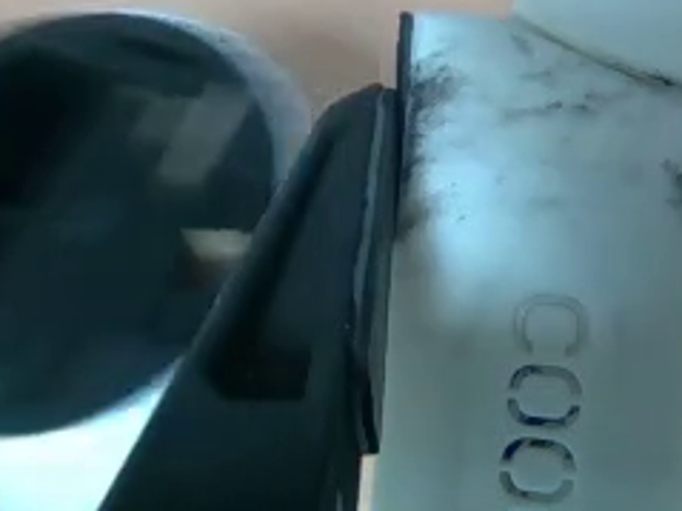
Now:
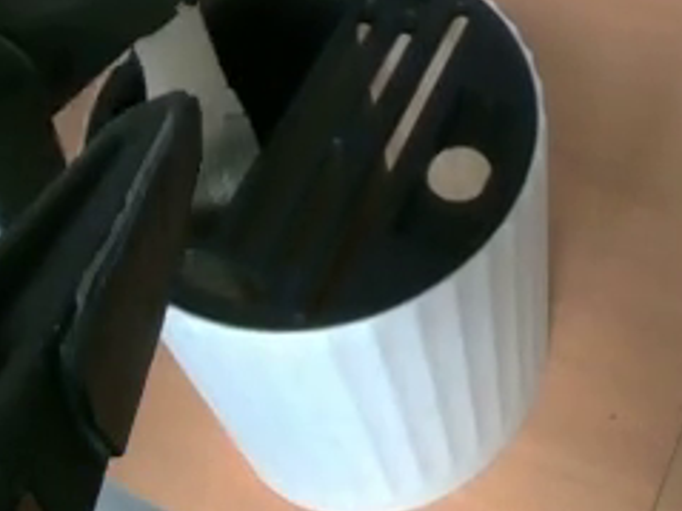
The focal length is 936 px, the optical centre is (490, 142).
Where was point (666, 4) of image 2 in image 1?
hidden
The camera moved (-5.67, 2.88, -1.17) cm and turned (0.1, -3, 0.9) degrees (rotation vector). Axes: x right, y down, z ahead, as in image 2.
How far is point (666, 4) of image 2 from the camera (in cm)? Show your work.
Match in image 1: hidden, so can't triangulate
Depth by eye ≈ 54.3 cm
